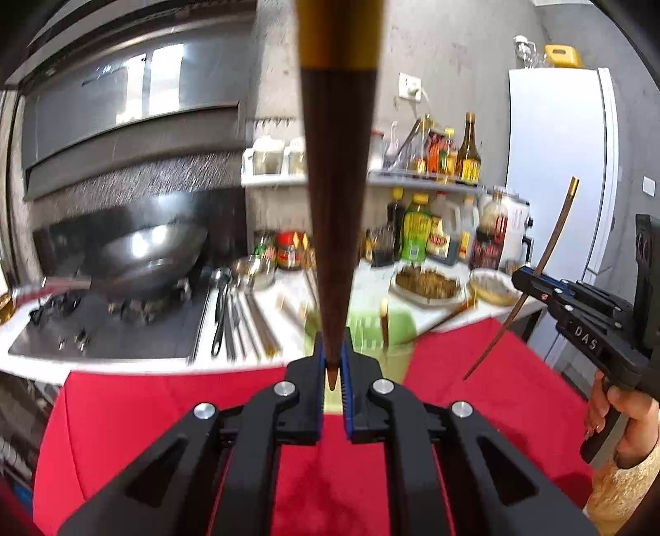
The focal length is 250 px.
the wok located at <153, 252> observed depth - 58 cm
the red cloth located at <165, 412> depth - 29 cm
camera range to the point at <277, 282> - 70 cm
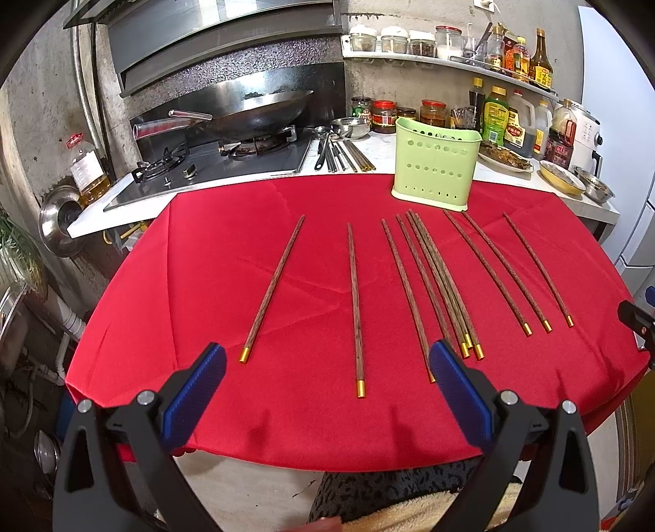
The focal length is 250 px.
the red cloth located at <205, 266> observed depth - 33 cm
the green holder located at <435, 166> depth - 35 cm
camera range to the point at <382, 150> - 61 cm
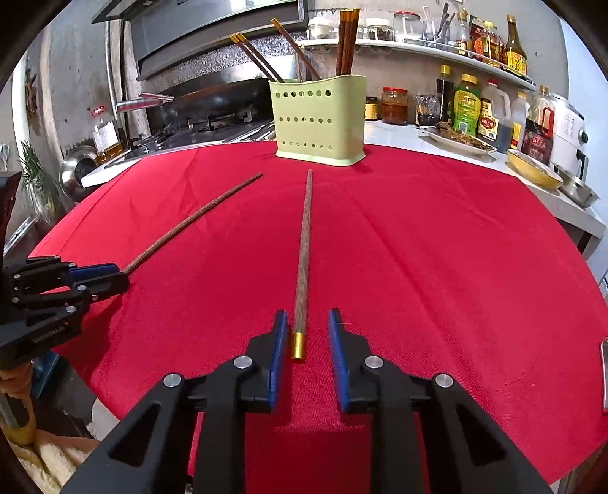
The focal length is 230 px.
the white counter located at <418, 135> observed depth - 53 cm
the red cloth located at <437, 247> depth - 18 cm
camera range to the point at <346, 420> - 9 cm
